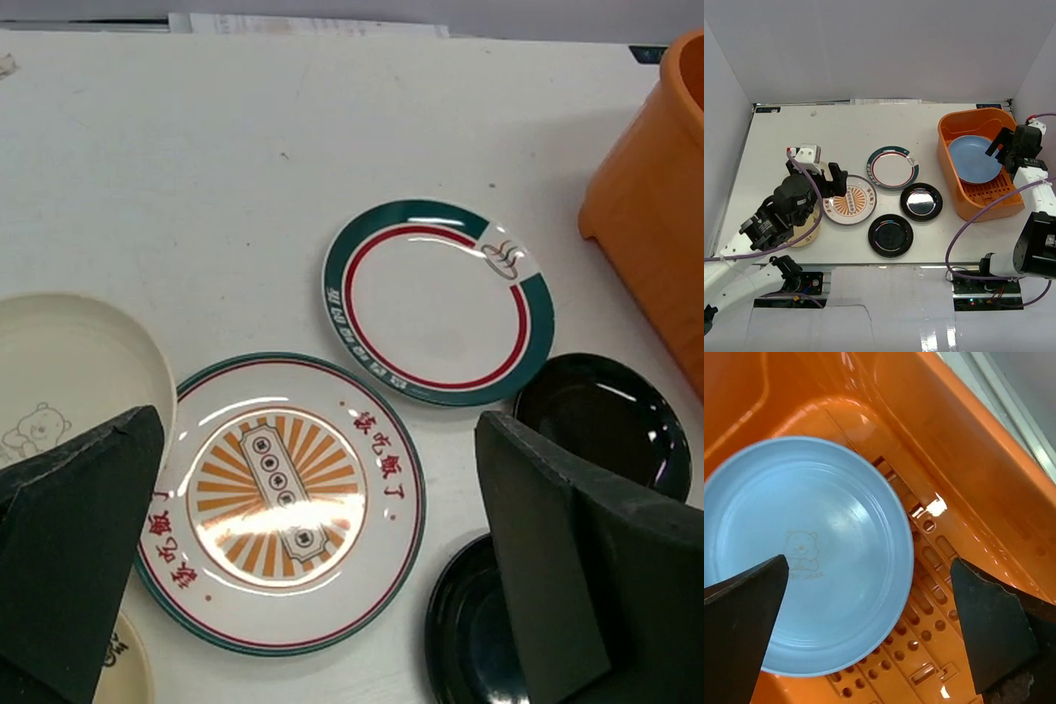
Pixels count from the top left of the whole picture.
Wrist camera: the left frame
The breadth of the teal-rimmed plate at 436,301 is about 7.7 inches.
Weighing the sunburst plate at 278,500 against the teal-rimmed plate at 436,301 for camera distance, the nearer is the sunburst plate.
